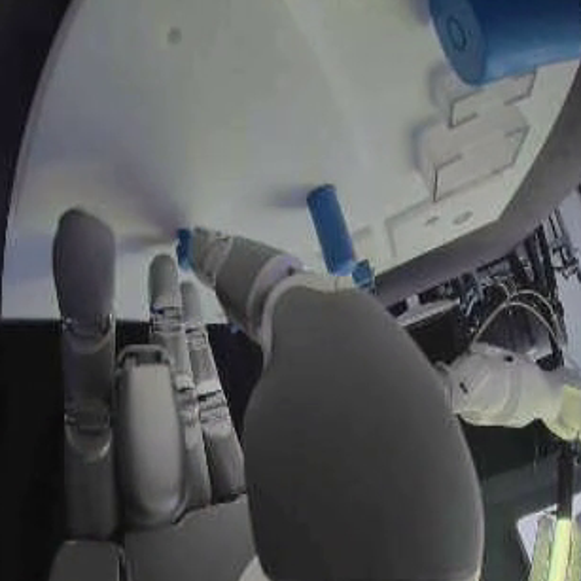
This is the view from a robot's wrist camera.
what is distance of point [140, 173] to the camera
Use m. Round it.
0.09

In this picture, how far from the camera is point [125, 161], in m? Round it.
0.08

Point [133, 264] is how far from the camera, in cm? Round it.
13

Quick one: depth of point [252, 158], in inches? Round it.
4

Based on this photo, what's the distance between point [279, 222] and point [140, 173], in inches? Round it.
4

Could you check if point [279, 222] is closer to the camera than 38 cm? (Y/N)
Y.

